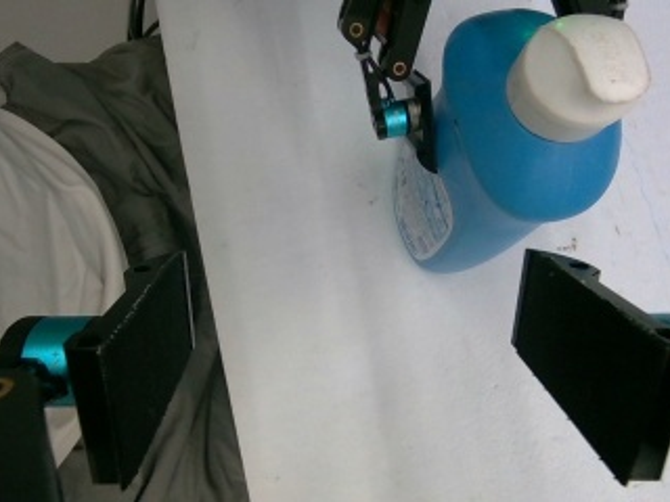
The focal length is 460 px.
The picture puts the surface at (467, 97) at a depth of 159 millimeters.
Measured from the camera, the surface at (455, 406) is 297 millimeters away.
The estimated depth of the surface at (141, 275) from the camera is 87 millimeters.
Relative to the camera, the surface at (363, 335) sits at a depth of 304 millimeters.
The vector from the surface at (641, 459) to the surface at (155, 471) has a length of 337 millimeters.
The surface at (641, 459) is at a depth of 72 millimeters.
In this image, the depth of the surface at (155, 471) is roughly 326 millimeters.
